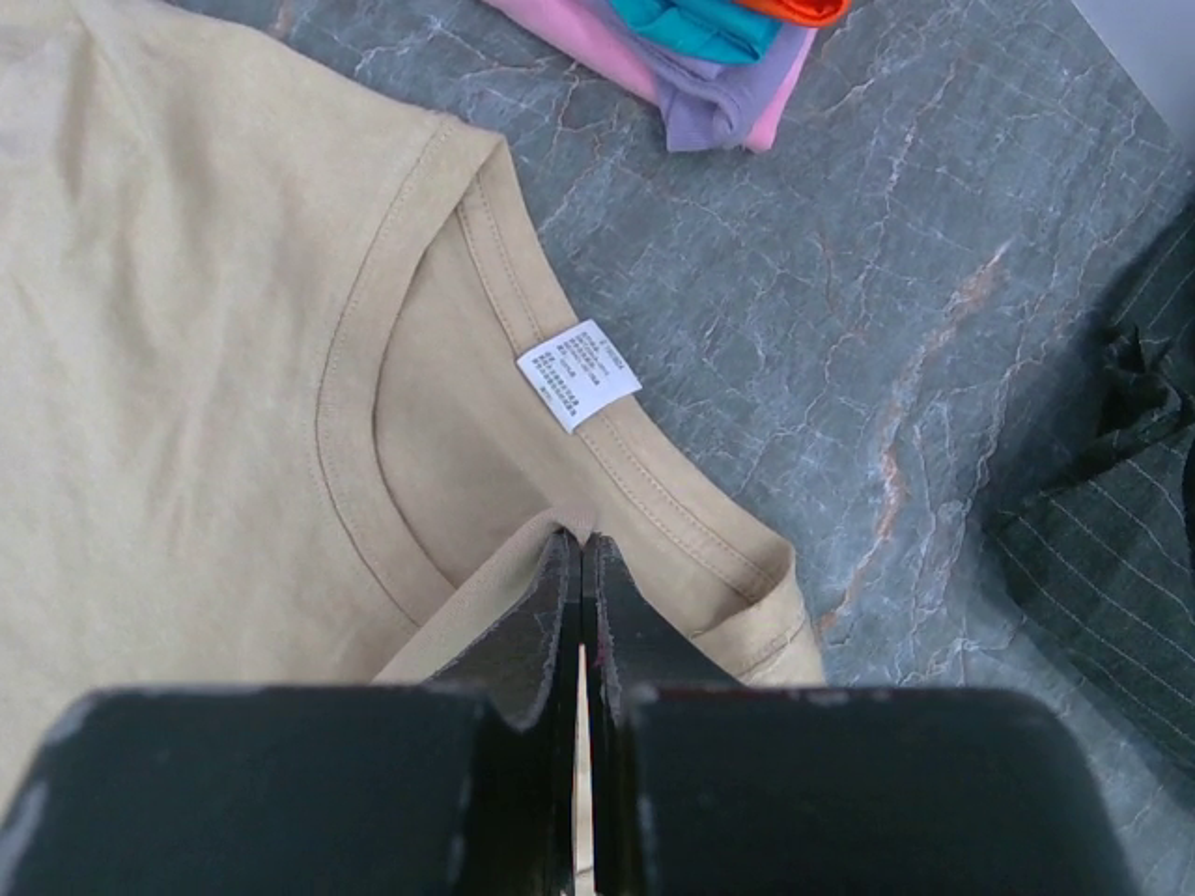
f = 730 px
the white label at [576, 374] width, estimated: 1.2 in.
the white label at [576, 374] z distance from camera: 9.3 in.
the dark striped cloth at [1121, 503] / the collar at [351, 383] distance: 9.7 in.
